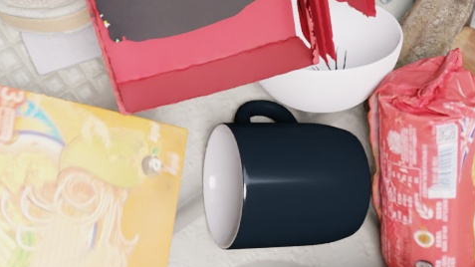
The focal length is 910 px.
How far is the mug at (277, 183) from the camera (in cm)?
63.7
